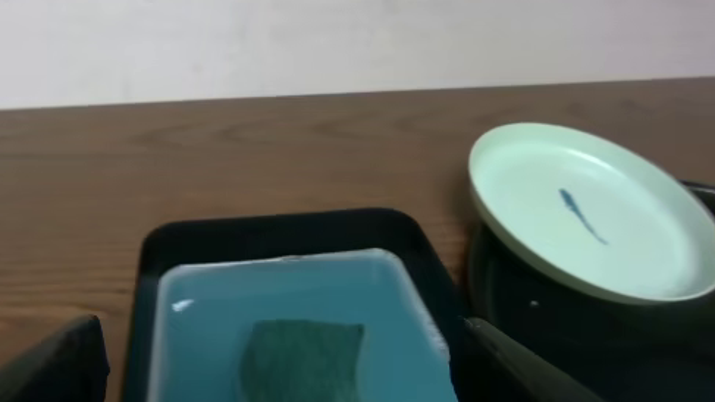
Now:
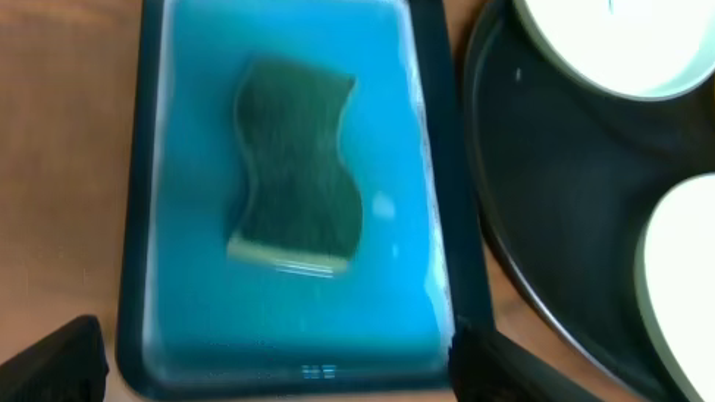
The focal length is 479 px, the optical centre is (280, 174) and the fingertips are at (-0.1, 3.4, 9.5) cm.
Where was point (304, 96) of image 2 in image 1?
[311, 349]
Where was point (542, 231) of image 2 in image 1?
out of view
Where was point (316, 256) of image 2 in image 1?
out of view
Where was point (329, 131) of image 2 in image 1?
[348, 386]
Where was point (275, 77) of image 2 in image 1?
[276, 334]
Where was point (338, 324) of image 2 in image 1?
out of view
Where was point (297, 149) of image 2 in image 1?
out of view
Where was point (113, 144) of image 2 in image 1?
out of view
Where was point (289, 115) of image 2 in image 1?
[299, 372]
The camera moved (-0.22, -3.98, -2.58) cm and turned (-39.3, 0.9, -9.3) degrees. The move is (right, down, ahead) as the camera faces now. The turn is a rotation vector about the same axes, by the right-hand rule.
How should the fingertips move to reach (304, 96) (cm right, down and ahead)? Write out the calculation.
Match in image 1: (311, 349)
Lens distortion: small
Without the rotation = (311, 349) rotated by (39.3, -0.9, 9.3) degrees = (302, 11)
Disparity in y = 11 - 96 = -85 px
Pixels from centre = 11 - 174 = -163 px
Depth = (focal length × move down - pixels from centre × move ahead) / disparity = (479 × (-3.98) - (-163) × (-2.58)) / (-85) = (-1906.42 - 420.54) / (-85) = -2326.96 / (-85) = 27.4 cm
Right of the camera = (x - centre x) × depth / focal length = (304 - 280) × 27.4 / 479 = 1.4 cm
Down from the camera = (y - centre y) × depth / focal length = (96 - 174) × 27.4 / 479 = -4.5 cm
From the fingertips = (right, down, depth) - fingertips = (1.4, -4.5, 27.4) - (-0.1, 3.4, 9.5) = (1.5, -7.9, 17.9) cm
Is that point where the fingertips would close? no
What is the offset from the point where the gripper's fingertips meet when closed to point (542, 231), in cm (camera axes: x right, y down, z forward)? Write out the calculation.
Match in image 1: out of view, so can't triangulate
Depth ≈ 30.3 cm
Right of the camera = (x - centre x) × depth / focal length = (542 - 280) × 30.3 / 479 = 16.6 cm
Down from the camera = (y - centre y) × depth / focal length = (231 - 174) × 30.3 / 479 = 3.6 cm
From the fingertips = (right, down, depth) - fingertips = (16.6, 3.6, 30.3) - (-0.1, 3.4, 9.5) = (16.7, 0.2, 20.8) cm
Is that point where the fingertips would close? no
